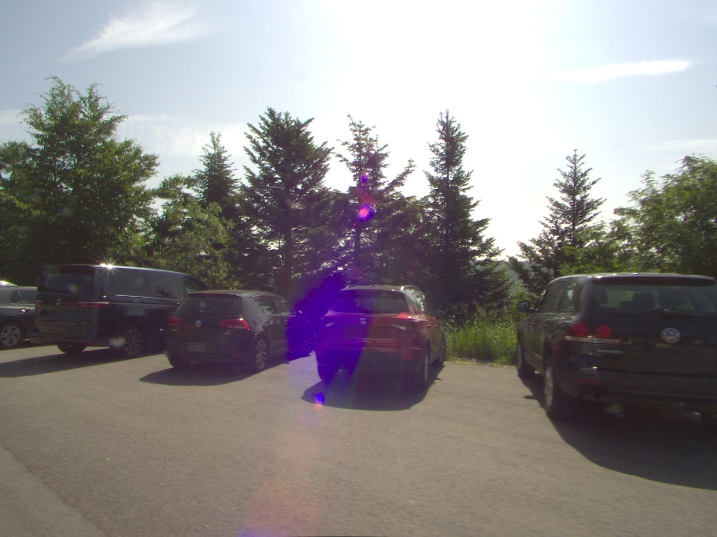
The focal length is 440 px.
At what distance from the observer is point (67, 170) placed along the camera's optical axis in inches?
702

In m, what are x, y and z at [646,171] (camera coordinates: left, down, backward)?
(-7.00, -2.26, -11.09)

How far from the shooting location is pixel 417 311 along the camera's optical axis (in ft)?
21.8

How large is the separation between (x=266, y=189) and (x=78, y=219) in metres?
7.61

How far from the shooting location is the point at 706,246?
9474 millimetres

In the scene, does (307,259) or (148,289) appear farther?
(307,259)

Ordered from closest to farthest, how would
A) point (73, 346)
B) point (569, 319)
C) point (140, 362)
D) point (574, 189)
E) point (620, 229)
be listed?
point (569, 319), point (140, 362), point (73, 346), point (620, 229), point (574, 189)

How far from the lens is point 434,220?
19262 millimetres

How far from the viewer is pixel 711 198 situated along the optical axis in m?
9.89

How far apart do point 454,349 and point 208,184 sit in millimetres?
16364

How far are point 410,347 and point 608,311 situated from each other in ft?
8.10

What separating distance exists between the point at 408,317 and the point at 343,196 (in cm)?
1240

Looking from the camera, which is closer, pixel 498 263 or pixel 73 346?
pixel 73 346

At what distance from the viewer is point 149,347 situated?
10.8 metres

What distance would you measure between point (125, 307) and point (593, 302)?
8377 millimetres

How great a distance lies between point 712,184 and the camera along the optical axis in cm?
1055

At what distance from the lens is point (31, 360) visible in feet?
27.2

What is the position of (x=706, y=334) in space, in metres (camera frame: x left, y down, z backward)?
(-3.32, 0.61, -4.36)

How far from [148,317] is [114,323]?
0.85 metres

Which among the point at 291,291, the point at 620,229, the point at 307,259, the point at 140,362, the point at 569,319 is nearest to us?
the point at 569,319

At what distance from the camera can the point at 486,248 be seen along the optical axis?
18.3 m

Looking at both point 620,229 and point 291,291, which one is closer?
point 620,229

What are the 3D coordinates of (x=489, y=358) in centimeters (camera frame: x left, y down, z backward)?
(-300, 199, -1025)
